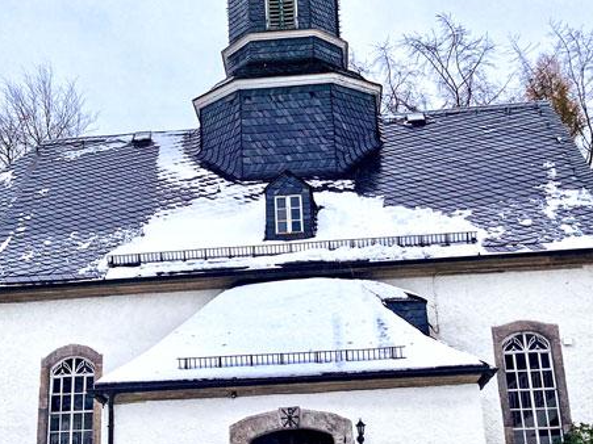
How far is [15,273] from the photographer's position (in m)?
17.8

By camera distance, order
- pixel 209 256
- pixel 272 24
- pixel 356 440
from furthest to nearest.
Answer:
pixel 272 24 → pixel 209 256 → pixel 356 440

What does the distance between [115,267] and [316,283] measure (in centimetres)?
375

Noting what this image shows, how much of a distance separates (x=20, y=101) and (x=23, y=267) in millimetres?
17629

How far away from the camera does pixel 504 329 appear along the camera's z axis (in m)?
17.1

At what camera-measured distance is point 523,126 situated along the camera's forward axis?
21595mm

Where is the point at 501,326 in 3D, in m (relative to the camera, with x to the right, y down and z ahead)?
(3.47, 1.77, 17.08)

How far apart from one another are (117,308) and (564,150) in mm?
9581

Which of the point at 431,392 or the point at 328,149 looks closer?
the point at 431,392

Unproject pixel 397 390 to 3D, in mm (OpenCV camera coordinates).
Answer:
(1447, 2428, 14349)

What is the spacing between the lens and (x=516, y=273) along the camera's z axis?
17338 mm

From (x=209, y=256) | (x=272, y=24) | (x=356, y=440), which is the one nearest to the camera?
(x=356, y=440)

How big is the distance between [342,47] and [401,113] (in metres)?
2.05

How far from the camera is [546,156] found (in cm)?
2031

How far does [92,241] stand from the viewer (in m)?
18.7

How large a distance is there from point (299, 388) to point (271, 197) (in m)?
4.99

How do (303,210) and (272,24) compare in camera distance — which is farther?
(272,24)

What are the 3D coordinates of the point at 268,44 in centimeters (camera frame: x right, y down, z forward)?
(-63, -400, 2218)

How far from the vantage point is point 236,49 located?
22.5m

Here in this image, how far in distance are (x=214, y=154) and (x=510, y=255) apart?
7225mm

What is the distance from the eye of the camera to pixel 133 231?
18.8m

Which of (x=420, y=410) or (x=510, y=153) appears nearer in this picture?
(x=420, y=410)

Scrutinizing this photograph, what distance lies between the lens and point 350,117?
21193 millimetres
